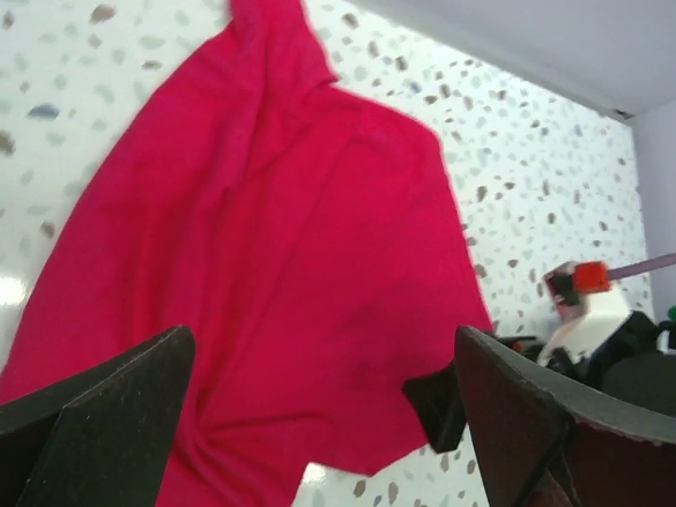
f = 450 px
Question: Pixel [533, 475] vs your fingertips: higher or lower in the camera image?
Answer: In the camera image, pixel [533, 475] appears lower than the fingertips.

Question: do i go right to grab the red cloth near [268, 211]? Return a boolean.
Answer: false

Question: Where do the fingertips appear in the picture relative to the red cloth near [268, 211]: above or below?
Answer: The fingertips appear below the red cloth near [268, 211] in the picture.

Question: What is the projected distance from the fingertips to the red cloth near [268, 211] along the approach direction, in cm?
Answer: Estimated 23.5 centimeters.

